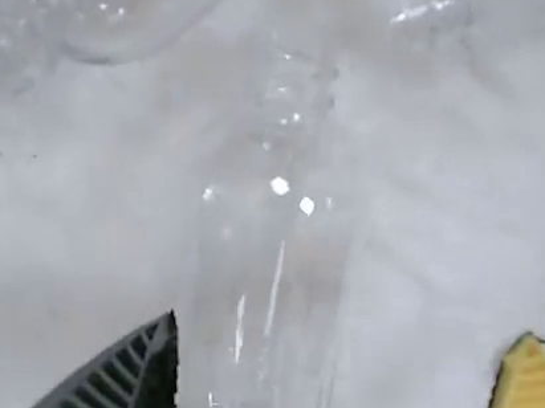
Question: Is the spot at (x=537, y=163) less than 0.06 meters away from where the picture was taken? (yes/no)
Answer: No.

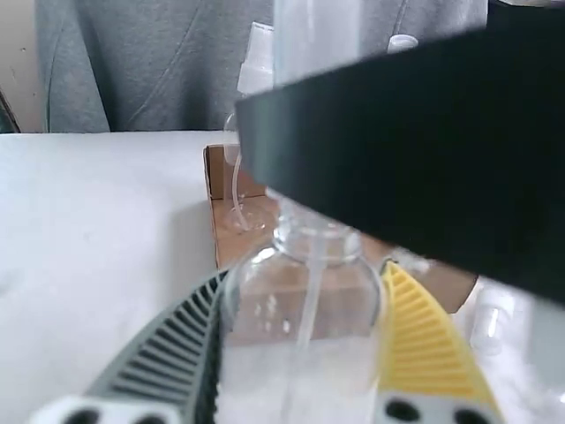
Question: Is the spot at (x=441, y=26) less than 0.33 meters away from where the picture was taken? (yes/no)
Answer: No.

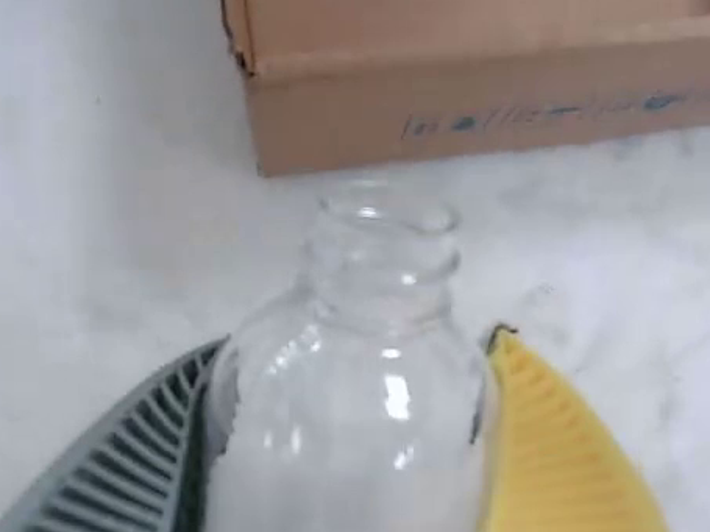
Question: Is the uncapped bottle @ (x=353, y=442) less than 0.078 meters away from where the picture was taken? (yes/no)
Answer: No.

